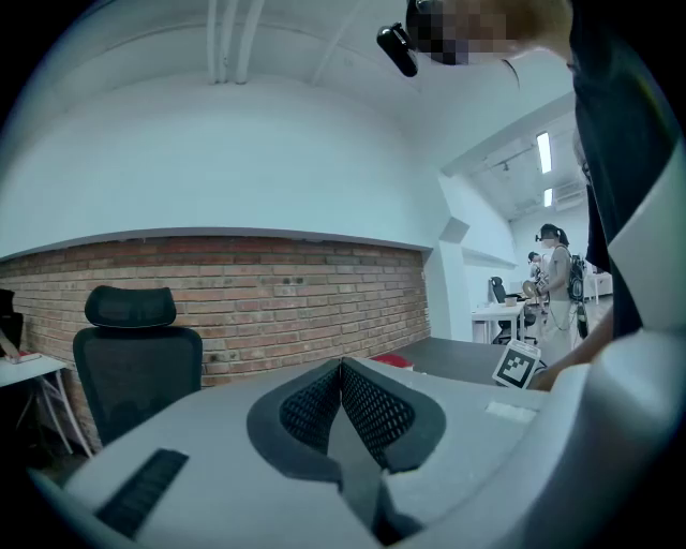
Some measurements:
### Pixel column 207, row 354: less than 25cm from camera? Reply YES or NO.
NO

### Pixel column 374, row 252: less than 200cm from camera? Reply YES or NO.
YES

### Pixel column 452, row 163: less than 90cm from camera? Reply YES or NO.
NO

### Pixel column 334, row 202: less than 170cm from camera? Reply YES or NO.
YES

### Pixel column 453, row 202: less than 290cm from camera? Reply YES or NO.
YES

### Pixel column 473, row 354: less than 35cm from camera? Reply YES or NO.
NO

